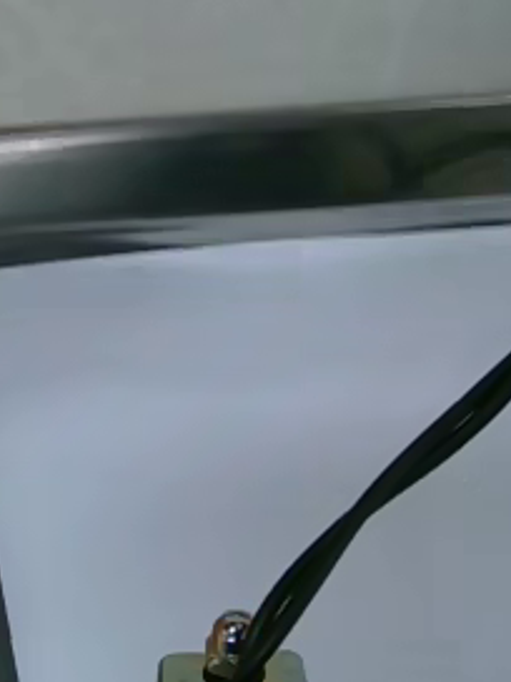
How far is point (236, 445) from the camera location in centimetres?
16.0

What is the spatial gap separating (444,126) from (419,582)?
0.09 metres

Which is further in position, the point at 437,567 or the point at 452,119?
the point at 437,567

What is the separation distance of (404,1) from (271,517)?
0.276 feet

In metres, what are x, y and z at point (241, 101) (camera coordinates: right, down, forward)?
(-0.002, -0.035, 0.144)

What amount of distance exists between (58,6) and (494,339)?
8.4 centimetres

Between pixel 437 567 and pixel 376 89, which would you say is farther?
pixel 437 567

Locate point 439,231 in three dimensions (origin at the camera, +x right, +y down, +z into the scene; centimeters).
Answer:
(2.8, -1.7, 15.0)

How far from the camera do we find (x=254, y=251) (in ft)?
0.49

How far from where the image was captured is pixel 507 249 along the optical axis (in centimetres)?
15.2

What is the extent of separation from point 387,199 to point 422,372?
46mm

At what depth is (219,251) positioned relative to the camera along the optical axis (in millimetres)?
149

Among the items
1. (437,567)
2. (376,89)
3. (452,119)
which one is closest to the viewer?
(452,119)

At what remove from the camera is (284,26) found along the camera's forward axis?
14.1 cm

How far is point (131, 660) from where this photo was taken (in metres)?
0.17

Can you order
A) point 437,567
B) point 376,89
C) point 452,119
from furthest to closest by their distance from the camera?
1. point 437,567
2. point 376,89
3. point 452,119

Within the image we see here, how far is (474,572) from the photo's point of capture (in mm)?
172

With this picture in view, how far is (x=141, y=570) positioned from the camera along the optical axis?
0.547 feet

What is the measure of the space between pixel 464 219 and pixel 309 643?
0.08 metres

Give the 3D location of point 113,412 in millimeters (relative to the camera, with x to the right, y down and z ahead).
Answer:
(-22, 11, 156)

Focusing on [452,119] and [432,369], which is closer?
[452,119]

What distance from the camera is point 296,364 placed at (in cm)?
15.6

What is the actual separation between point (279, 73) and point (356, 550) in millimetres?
80
